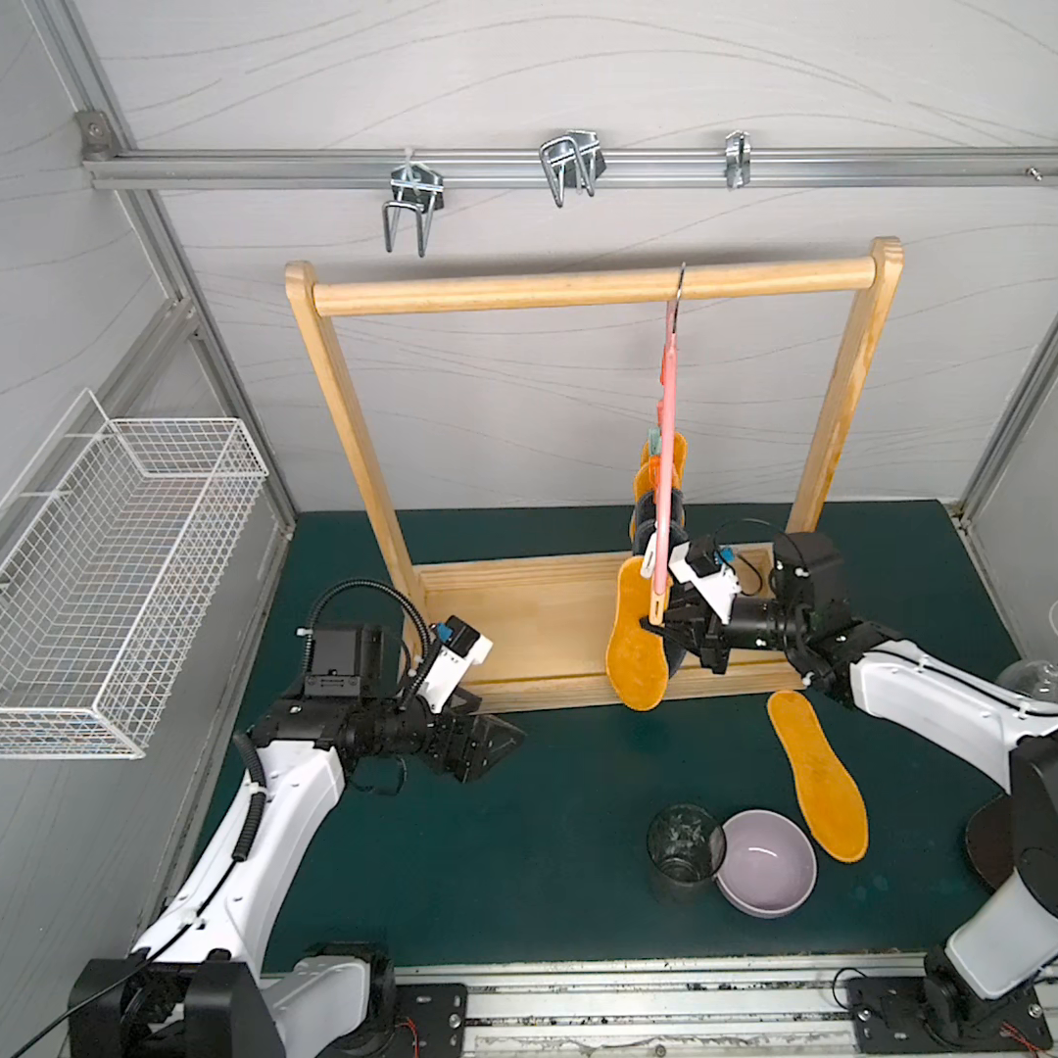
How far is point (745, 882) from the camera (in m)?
0.824
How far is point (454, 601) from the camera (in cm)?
109.3
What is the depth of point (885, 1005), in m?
0.758
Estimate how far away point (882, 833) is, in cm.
88.2
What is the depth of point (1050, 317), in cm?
100.7
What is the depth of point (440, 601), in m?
1.110
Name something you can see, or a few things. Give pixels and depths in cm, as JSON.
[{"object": "white wire basket", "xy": [135, 527], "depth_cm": 77.6}]
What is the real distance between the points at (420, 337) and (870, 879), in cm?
92.5
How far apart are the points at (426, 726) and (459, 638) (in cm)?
9.2
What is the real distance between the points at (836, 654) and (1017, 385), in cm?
70.0
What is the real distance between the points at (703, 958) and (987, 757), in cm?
43.3
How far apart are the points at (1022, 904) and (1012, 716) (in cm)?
15.4
